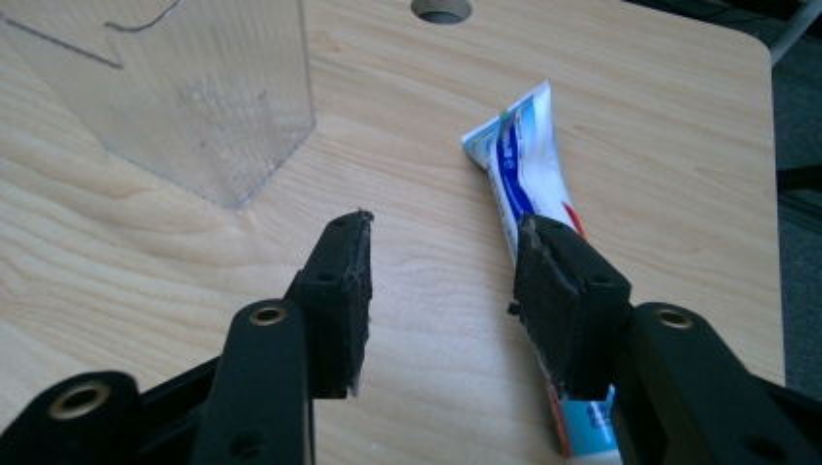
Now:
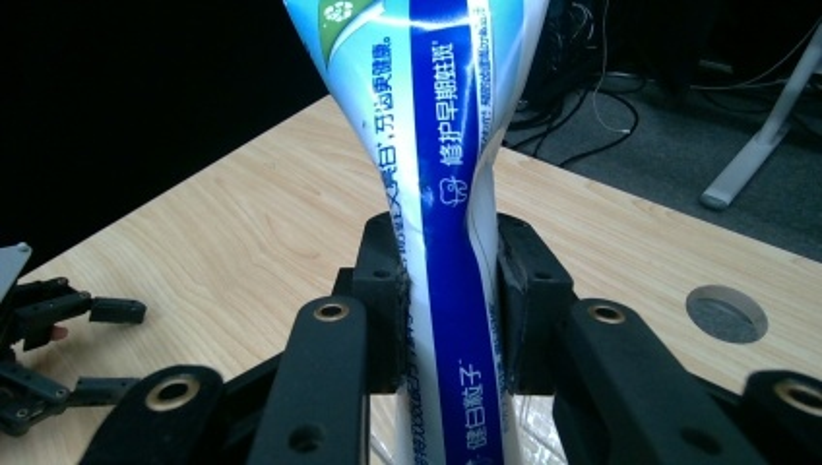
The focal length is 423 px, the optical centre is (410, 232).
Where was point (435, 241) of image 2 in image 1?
moved
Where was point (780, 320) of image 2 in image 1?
[482, 8]
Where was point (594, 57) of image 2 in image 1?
out of view
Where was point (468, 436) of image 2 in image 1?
moved
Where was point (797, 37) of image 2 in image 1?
out of view
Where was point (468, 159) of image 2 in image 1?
moved
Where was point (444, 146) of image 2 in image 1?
out of view
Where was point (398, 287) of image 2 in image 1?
moved
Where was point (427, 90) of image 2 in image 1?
out of view
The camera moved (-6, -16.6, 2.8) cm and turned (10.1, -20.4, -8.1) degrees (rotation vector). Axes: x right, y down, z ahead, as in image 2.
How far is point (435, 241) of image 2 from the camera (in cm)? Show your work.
Same point in image 1: it moved, so can't triangulate
Depth by eye ≈ 7.8 cm
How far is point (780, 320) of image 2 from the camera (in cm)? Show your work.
Same point in image 1: (482, 8)
Lens distortion: small
Corrected for the turn = (482, 8) rotated by (-10.1, 20.4, 8.1) degrees = (671, 96)
Disparity in y = 96 − 320 = -224 px
Pixels from centre = 96 − 232 = -136 px
Depth = (focal length × move down − pixels from centre × move ahead) / disparity = (423 × (-16.6) − (-136) × 2.8) / (-224) = (-7021.8 − (-380.8)) / (-224) = -6641 / (-224) = 29.6 cm
